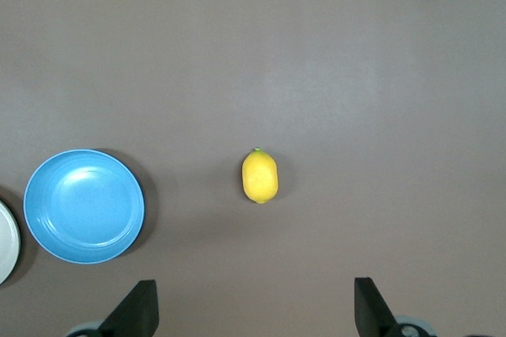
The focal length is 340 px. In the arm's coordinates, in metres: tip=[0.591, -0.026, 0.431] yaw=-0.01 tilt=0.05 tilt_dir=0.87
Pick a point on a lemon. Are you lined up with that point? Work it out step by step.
Lemon: at (260, 181)
Spot straight below the gripper: (263, 180)
Error right in the picture ≈ -0.003 m
Error up in the picture ≈ -0.001 m
Picture right, in the arm's axes = (cos(yaw), sin(yaw)) = (cos(-0.01), sin(-0.01)) = (1.000, -0.010)
Picture up, in the arm's axes = (-sin(yaw), cos(yaw)) = (0.010, 1.000)
Move = error right × picture right + error up × picture up = -0.003 × (1.000, -0.010) + (-0.001) × (0.010, 1.000) = (-0.003, -0.001) m
Target = tip + move = (0.591, -0.026) + (-0.003, -0.001) = (0.588, -0.027) m
Length of the move = √((-0.003)² + (-0.001)²) = 0.003 m
Lined up (within 0.02 m)? 0.003 < 0.02, so yes
